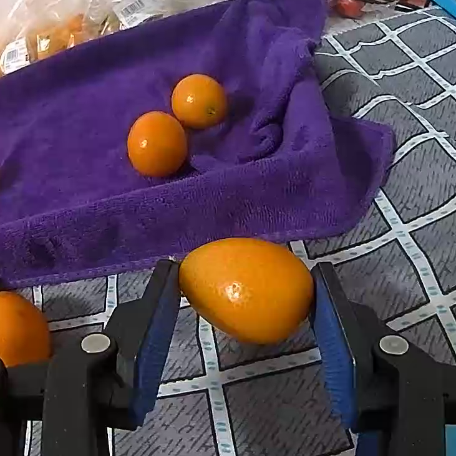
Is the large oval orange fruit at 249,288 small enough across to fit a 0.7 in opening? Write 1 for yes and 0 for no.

0

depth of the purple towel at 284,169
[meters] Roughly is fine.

Depth: 0.14 m.

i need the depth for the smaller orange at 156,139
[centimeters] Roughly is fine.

It's roughly 18 cm from the lens.

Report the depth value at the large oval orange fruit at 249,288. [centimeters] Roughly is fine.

It's 10 cm away.

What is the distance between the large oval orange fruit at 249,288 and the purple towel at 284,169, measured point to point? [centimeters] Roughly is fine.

I'd say 6 cm.

